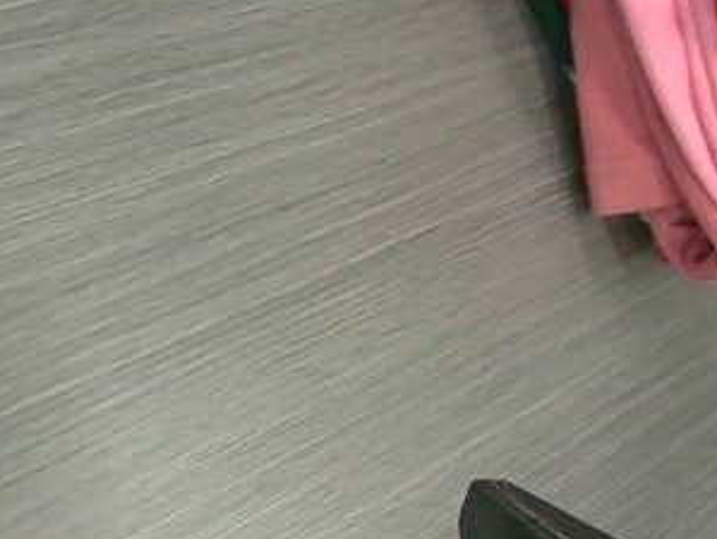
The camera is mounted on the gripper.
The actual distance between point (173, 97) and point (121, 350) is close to 9cm.
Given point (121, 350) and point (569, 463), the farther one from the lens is point (569, 463).
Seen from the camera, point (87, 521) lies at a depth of 28cm.
